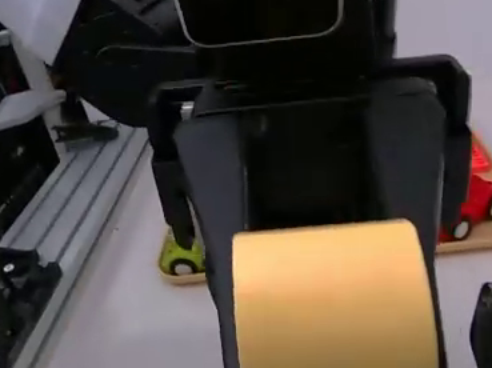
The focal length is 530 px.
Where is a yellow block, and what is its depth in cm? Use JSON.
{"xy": [335, 311], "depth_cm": 8.0}
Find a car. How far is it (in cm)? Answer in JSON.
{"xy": [486, 204], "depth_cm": 50.0}
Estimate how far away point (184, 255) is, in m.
0.539
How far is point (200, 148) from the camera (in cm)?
14.1
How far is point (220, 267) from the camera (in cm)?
11.6
